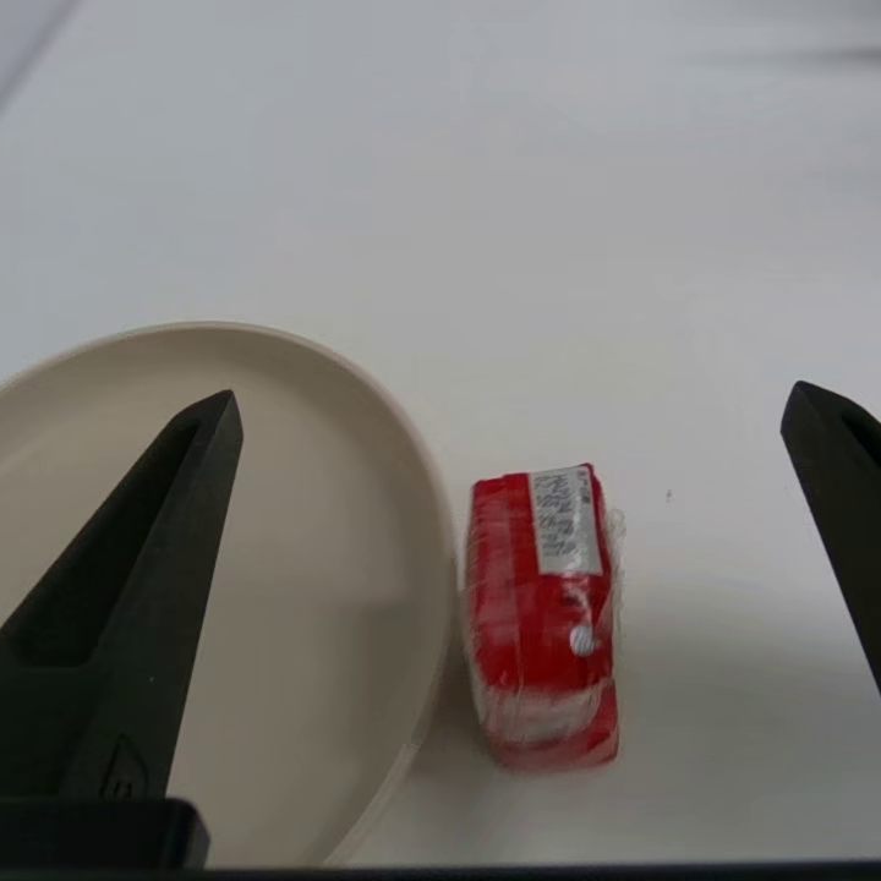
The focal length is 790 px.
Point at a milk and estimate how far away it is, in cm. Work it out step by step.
Pixel: (542, 612)
Edges: (467, 619), (614, 616)
Apparent span = sqrt((614 - 467)^2 + (619 - 616)^2) = 147 px
Physical span ≈ 3.3 cm
Depth = focal length * physical span / apparent span = 790 * 3.3 / 147 = 17.7 cm
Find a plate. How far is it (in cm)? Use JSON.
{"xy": [327, 490], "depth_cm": 28.5}
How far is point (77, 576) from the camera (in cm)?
8.6
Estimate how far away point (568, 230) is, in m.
0.34
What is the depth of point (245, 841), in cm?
22.6
